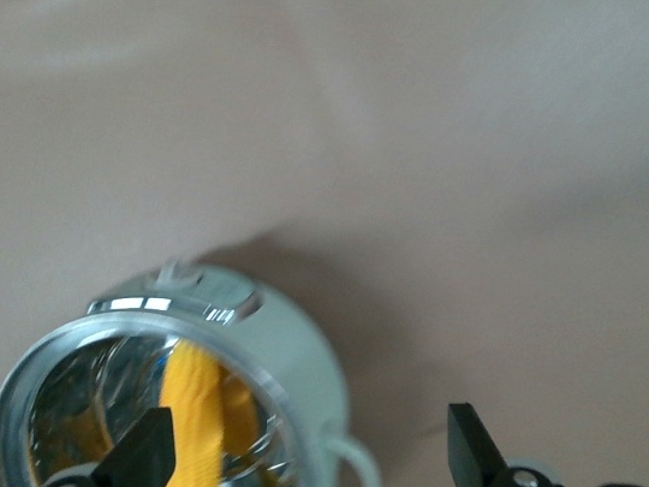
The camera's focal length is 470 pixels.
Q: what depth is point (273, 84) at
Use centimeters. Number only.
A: 38.7
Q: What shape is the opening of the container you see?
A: The opening is round.
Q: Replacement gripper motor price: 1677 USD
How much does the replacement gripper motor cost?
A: 1677 USD
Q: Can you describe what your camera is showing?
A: A pale grey-green container with a shiny metal interior and something yellow inside sits on a plain beige surface, with black gripper fingers at the bottom edge.
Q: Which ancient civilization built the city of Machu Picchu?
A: The Inca civilization built Machu Picchu.
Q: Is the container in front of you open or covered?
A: It is open, so its inside can be seen.
